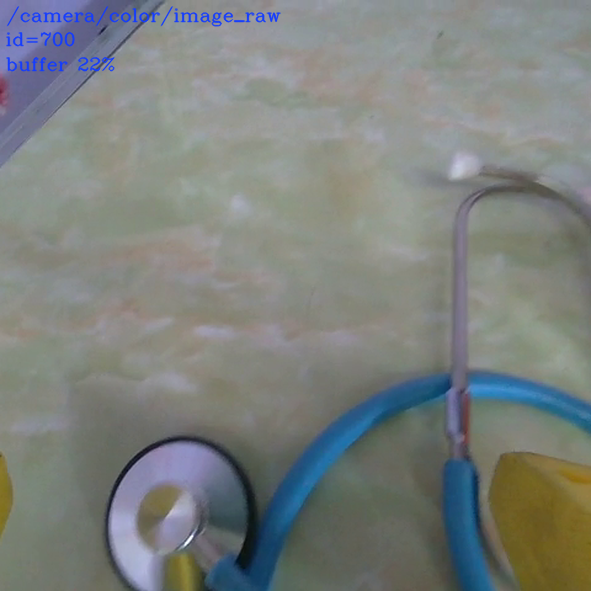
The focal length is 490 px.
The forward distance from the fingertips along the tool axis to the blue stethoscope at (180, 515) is 1.7 centimeters.
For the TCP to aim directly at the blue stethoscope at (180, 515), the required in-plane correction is 1.9 centimeters left and 4.5 centimeters down.
